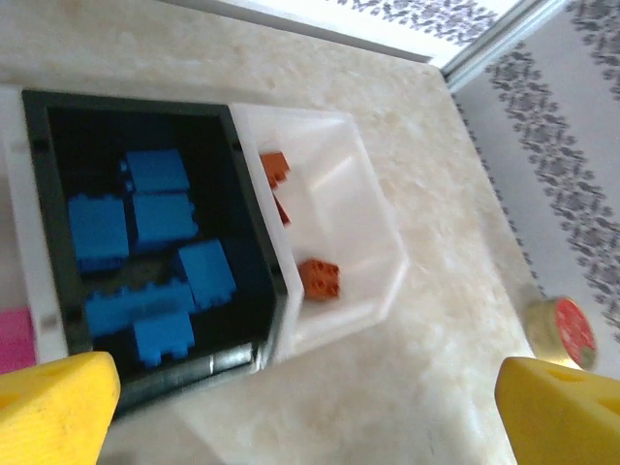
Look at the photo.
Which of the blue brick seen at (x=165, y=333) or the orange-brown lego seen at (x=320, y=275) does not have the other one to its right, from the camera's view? the orange-brown lego
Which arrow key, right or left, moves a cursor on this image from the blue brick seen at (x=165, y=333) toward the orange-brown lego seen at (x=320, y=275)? right
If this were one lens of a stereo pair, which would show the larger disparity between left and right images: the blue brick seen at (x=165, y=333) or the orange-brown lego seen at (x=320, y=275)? the blue brick
